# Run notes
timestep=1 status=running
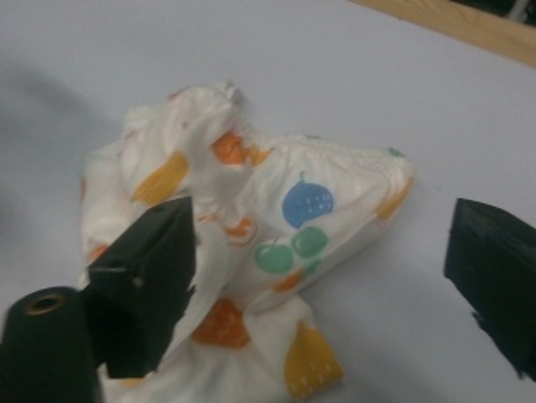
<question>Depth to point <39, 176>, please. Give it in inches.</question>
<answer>8.7 inches</answer>
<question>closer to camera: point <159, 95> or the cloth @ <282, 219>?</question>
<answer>the cloth @ <282, 219></answer>
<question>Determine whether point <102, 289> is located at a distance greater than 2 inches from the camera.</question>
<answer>yes</answer>
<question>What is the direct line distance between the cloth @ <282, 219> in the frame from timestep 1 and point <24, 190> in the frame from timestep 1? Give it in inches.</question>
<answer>5.9 inches</answer>
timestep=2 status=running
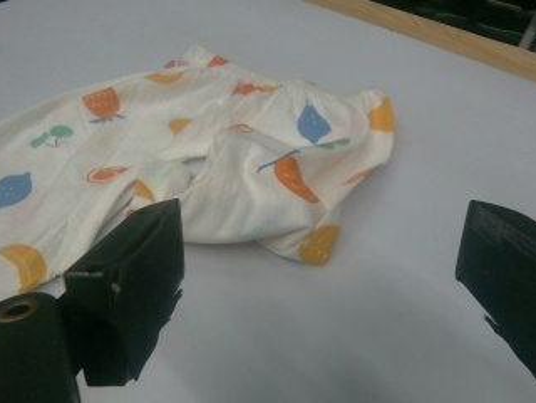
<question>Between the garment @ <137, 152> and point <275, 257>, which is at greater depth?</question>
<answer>the garment @ <137, 152></answer>
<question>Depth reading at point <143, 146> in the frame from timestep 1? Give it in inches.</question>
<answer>6.9 inches</answer>
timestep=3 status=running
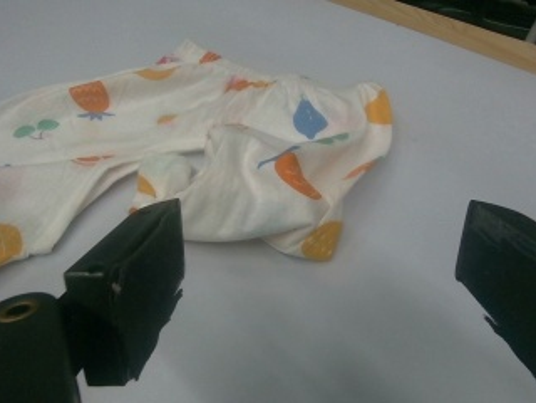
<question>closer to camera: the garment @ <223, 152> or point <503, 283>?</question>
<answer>point <503, 283></answer>
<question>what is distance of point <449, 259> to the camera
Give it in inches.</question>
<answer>7.9 inches</answer>
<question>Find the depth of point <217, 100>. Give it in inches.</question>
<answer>11.1 inches</answer>
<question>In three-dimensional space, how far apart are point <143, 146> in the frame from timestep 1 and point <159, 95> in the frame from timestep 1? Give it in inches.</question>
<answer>3.9 inches</answer>
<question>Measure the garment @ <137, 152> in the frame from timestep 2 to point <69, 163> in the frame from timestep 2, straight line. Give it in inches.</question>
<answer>1.9 inches</answer>
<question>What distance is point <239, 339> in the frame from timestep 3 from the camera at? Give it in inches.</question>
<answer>7.0 inches</answer>
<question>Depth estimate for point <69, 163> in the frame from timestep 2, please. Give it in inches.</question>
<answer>10.5 inches</answer>
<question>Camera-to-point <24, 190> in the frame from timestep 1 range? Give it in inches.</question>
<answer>8.5 inches</answer>
